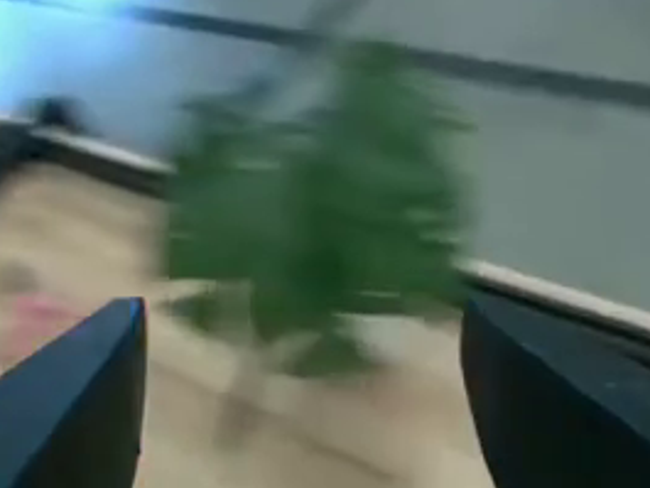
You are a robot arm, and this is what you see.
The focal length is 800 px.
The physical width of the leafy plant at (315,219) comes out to 16 centimeters.
